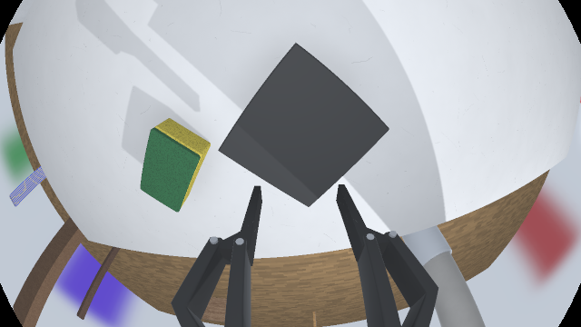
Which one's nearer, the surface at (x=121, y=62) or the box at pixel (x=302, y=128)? The box at pixel (x=302, y=128).
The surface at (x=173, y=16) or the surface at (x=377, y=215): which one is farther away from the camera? The surface at (x=377, y=215).
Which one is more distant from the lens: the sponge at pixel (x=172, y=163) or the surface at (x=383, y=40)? The sponge at pixel (x=172, y=163).
